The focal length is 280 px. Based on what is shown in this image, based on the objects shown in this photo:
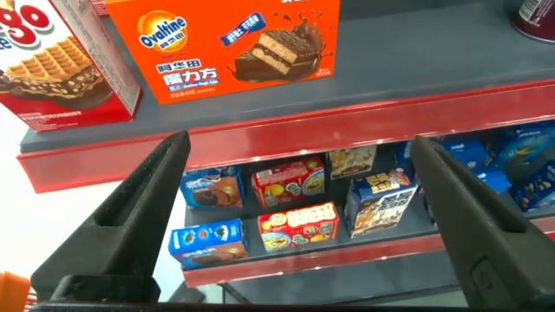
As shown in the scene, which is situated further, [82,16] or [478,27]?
[478,27]

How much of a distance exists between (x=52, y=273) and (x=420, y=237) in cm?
57.7

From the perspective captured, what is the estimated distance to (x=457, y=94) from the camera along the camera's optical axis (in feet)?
0.719

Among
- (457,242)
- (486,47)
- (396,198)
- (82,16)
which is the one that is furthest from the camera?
(396,198)

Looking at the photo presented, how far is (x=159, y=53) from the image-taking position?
187 millimetres

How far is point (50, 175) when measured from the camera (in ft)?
0.718

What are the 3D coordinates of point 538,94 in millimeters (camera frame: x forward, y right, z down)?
(225, 204, -52)

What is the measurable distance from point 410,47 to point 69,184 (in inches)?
12.05

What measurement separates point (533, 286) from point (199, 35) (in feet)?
0.634

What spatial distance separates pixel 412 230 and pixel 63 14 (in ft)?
1.871

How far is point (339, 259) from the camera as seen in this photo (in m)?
0.544

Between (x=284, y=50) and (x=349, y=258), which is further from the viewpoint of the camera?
(x=349, y=258)

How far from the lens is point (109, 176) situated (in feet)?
0.737

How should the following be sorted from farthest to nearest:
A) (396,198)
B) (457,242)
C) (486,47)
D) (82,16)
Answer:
1. (396,198)
2. (486,47)
3. (82,16)
4. (457,242)

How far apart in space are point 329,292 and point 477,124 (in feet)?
2.377

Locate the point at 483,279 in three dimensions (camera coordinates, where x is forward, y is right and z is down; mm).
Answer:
(82, 59, 34)

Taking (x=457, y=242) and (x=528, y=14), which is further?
(x=528, y=14)

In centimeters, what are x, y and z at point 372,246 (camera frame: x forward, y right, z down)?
(54.0, 17.6, 16.2)

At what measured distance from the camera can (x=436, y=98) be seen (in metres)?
0.217

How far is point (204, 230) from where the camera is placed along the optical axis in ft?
1.581

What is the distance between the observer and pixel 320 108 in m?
0.216

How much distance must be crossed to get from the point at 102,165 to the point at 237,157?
103 mm

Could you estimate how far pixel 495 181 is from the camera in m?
0.467
